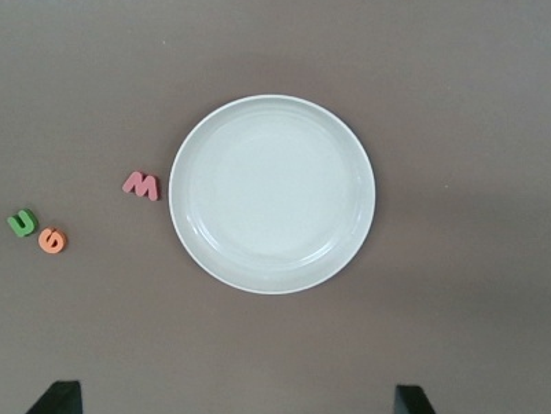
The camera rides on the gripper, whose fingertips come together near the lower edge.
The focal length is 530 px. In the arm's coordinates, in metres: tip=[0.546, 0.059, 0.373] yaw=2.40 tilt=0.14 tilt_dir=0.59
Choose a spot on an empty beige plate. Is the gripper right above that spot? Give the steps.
Empty beige plate: pixel (274, 194)
Spot straight below the gripper: (275, 171)
Error right in the image ≈ -0.001 m
Error up in the image ≈ -0.024 m
Image right, in the arm's axes = (cos(yaw), sin(yaw)) = (cos(2.40), sin(2.40)) = (-0.737, 0.675)
Image up, in the arm's axes = (-sin(yaw), cos(yaw)) = (-0.675, -0.737)
Move = error right × image right + error up × image up = -0.001 × (-0.737, 0.675) + (-0.024) × (-0.675, -0.737) = (0.017, 0.017) m
Target = tip + move = (0.546, 0.059) + (0.017, 0.017) = (0.563, 0.076) m
Distance to move = √(0.017² + 0.017²) = 0.024 m
Lined up (within 0.02 m)? 0.024 ≥ 0.02, so no
